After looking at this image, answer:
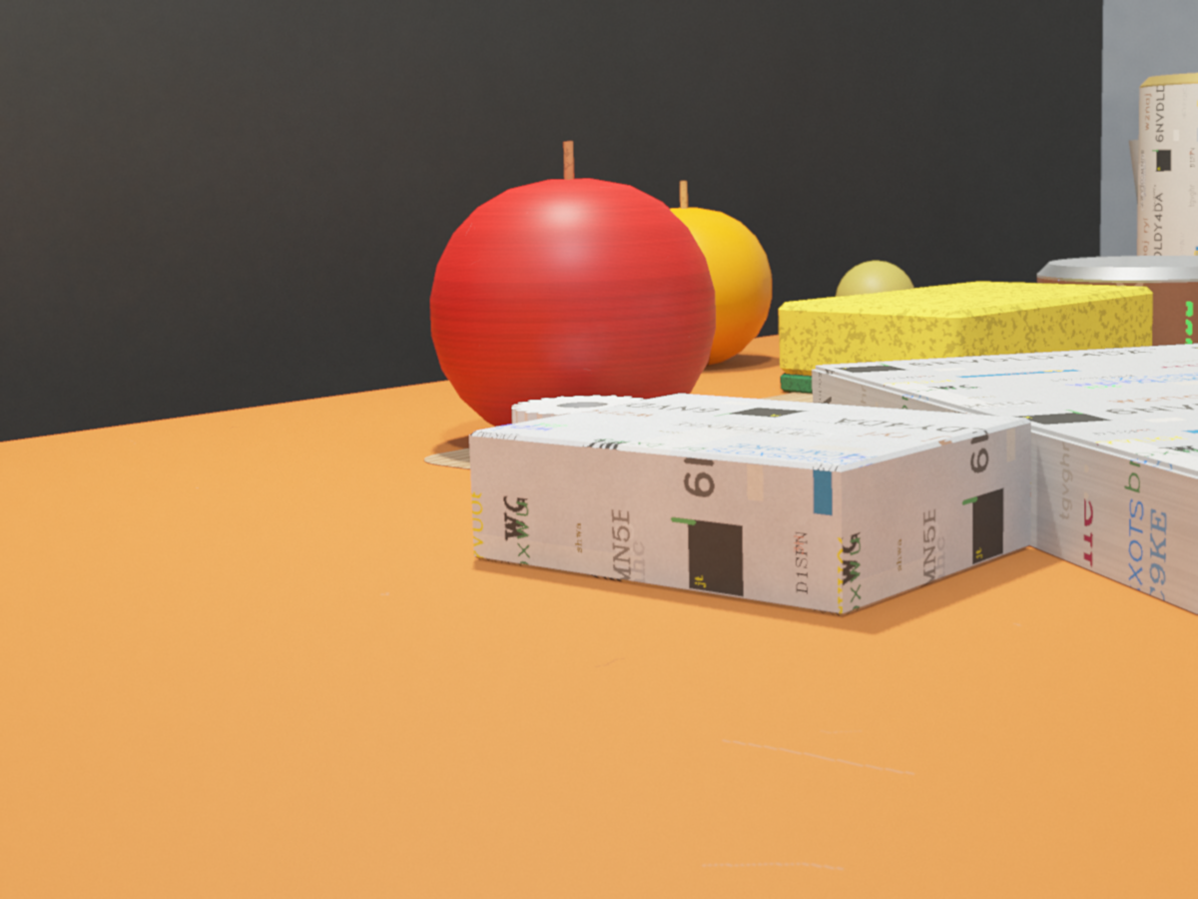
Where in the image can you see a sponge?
[958,325]

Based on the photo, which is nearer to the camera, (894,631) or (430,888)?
(430,888)

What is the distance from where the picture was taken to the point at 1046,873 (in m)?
0.197

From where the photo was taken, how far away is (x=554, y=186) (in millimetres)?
492

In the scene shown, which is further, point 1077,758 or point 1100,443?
point 1100,443

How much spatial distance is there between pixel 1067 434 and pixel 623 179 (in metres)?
0.663

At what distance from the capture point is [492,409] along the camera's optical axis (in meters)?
0.492

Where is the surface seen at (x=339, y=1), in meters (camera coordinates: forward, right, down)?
(0.844, -0.118, -0.204)

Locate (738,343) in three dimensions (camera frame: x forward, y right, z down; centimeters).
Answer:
(68.4, 5.1, -3.9)

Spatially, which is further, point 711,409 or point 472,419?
point 472,419

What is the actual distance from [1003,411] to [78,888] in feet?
0.768

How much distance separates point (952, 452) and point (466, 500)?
0.136 meters

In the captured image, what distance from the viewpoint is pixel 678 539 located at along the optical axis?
33.1cm

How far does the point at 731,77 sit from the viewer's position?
41.29 inches

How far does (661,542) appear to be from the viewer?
0.333 metres

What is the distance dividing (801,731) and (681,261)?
0.252 metres

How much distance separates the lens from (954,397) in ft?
1.329

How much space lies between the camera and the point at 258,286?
824 mm
